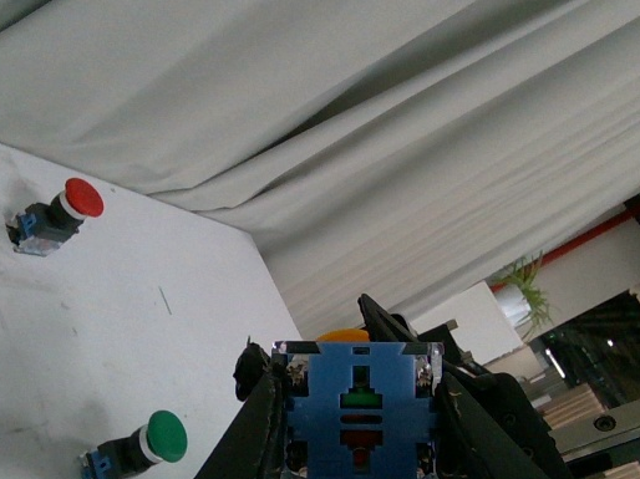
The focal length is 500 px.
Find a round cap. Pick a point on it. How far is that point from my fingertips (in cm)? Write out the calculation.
Where the fingertips would meet: pixel (351, 370), depth: about 10.2 cm
Round cap: pixel (167, 439), depth: about 35.5 cm
Forward = object depth - fingertip depth = 35.5 - 10.2 = 25.3 cm
Right of the fingertips: about -11.0 cm
Down from the fingertips: about 10.4 cm
Straight-line distance = sqrt(forward^2 + right^2 + down^2) = sqrt(25.3^2 + (-11.0)^2 + 10.4^2) = 29.5 cm
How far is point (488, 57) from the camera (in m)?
0.682
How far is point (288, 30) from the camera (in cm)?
47.9
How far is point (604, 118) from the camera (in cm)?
100.4
